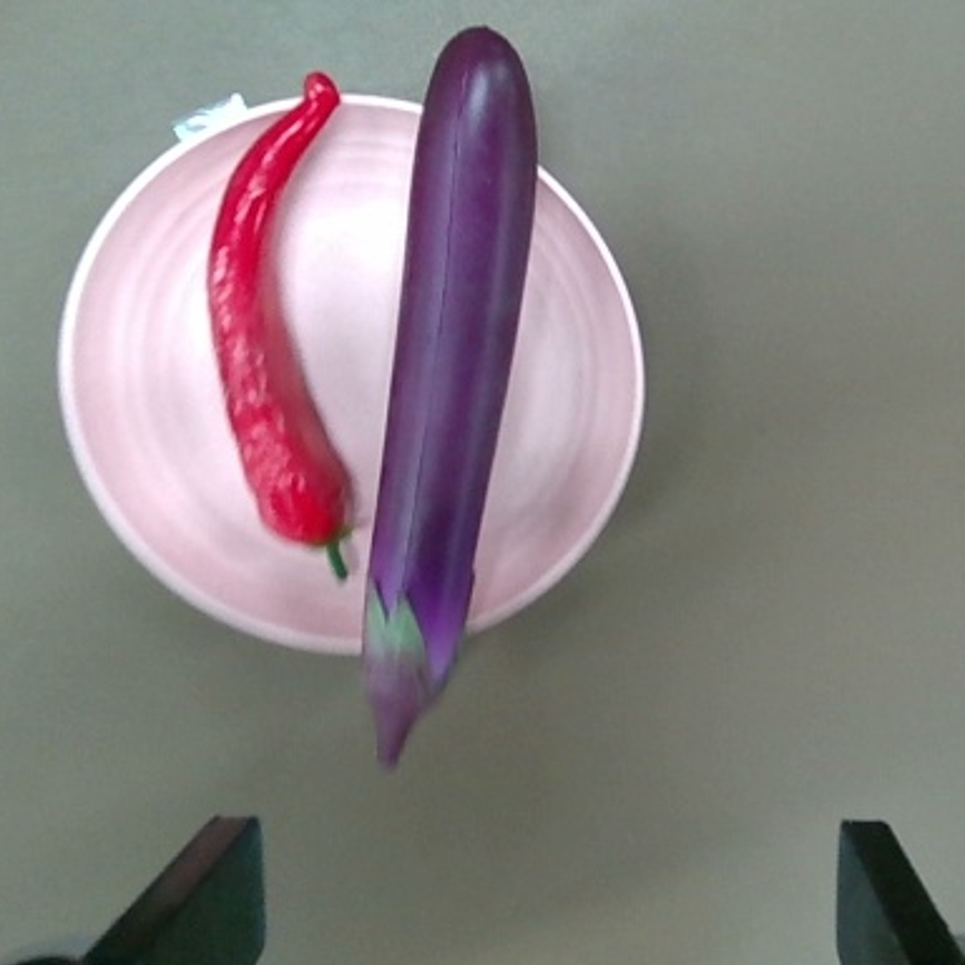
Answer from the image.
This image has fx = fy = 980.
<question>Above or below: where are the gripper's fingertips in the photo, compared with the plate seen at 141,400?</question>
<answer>Below.</answer>
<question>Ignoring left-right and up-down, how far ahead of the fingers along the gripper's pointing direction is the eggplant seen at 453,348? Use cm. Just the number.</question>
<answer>15.0</answer>
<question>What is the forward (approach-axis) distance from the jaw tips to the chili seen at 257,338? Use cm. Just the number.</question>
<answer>16.9</answer>
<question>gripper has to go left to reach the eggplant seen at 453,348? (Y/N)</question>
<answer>Y.</answer>
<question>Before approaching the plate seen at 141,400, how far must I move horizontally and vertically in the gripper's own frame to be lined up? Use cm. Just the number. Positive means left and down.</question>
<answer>15.6, -7.2</answer>
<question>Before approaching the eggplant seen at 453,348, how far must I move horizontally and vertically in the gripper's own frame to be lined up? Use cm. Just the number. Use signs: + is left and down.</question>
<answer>4.1, -8.9</answer>
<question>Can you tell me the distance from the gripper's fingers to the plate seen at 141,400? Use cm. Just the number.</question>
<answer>24.9</answer>
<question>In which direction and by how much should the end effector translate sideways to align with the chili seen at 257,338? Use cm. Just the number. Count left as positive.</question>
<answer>11.0</answer>
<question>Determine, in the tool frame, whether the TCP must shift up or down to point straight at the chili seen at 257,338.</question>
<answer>up</answer>
